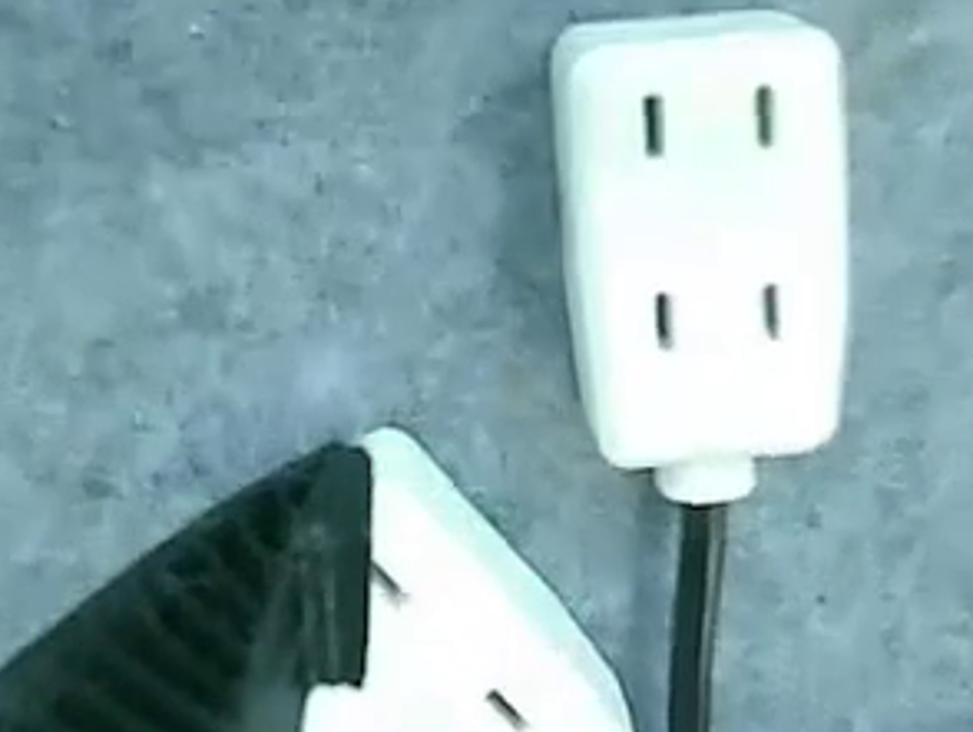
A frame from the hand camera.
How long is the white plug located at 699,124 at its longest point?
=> roughly 5.8 centimeters
